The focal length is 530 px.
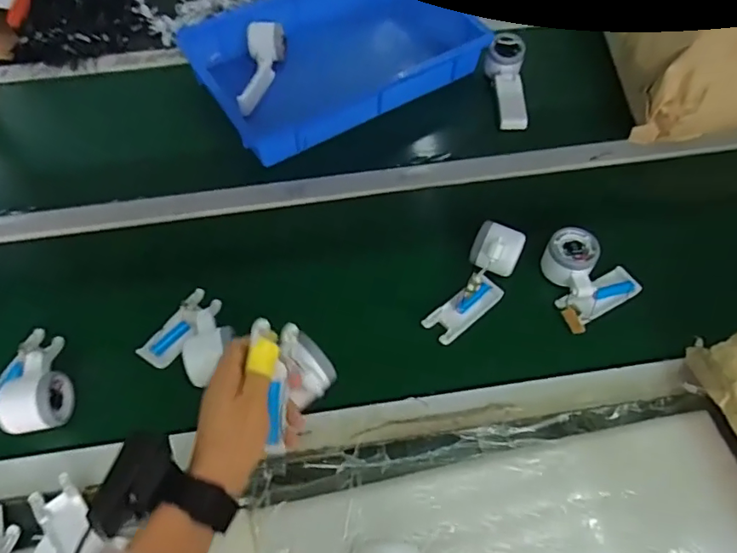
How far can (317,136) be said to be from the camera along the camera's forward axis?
2.651 feet

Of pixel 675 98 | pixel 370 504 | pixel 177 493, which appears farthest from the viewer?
pixel 675 98

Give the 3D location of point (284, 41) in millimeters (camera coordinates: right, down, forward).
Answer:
(-139, -391, 883)

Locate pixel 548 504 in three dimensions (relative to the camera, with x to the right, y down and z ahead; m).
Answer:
(0.179, 0.227, 0.530)

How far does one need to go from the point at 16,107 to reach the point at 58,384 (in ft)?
1.863

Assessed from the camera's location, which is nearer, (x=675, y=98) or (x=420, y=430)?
(x=420, y=430)

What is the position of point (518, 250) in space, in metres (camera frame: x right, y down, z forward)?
(0.182, -0.031, 0.643)

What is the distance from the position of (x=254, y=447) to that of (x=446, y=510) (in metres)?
0.240

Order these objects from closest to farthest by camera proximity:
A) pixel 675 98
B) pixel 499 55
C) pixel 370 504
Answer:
1. pixel 370 504
2. pixel 675 98
3. pixel 499 55

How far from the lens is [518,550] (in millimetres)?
509

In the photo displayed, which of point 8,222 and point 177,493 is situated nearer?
point 177,493

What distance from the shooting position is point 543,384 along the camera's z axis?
1.955ft

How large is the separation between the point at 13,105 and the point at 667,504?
109.2 centimetres

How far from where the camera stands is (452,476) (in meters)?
0.551

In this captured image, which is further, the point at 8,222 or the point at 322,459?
the point at 8,222

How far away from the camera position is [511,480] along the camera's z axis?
21.43 inches

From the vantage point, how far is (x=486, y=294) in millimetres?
655

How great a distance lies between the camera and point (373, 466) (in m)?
0.555

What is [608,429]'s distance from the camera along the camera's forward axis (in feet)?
1.866

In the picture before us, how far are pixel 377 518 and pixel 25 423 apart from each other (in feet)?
1.237

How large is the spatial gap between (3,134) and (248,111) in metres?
0.431

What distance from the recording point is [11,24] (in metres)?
0.928

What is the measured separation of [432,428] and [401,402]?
4.5 cm
